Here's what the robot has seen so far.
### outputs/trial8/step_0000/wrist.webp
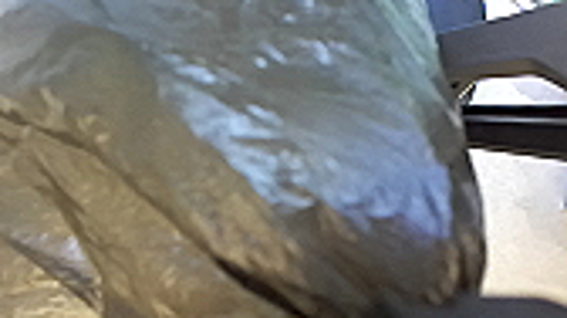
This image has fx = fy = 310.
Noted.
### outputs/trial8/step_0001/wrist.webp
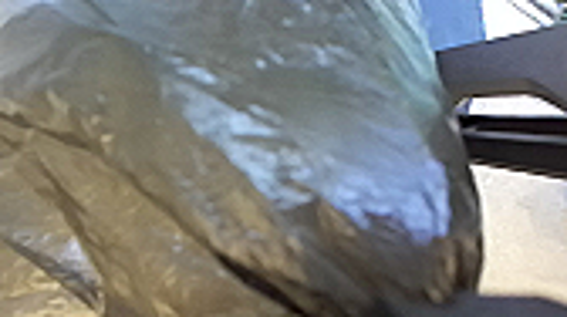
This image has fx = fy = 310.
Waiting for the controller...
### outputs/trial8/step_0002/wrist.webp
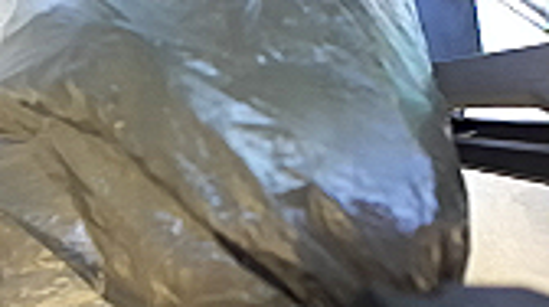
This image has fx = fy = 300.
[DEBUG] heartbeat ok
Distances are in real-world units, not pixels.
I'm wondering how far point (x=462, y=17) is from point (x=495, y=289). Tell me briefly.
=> Straight-line distance, point (x=495, y=289) to point (x=462, y=17): 609 millimetres.
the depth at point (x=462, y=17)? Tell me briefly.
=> The picture puts point (x=462, y=17) at a depth of 543 millimetres.
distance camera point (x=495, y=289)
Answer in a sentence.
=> In this image, the depth of point (x=495, y=289) is roughly 85 millimetres.
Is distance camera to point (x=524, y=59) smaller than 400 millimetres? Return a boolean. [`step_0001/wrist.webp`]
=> true
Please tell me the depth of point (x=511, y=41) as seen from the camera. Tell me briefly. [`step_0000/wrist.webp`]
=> In camera coordinates, point (x=511, y=41) has a depth of 186 millimetres.
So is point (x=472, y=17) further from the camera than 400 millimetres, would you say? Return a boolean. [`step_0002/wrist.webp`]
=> true
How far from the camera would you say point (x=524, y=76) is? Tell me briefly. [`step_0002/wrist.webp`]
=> The distance between the lens and point (x=524, y=76) is 177 millimetres.
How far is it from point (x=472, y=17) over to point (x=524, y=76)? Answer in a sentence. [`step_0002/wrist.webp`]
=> A string stretched from point (x=472, y=17) to point (x=524, y=76) would measure 488 millimetres.
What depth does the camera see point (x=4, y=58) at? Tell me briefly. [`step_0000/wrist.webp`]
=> The distance between the lens and point (x=4, y=58) is 124 millimetres.
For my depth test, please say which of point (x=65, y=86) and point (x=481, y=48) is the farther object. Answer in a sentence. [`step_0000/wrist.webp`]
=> Between point (x=65, y=86) and point (x=481, y=48), the more distant from the lens is point (x=481, y=48).
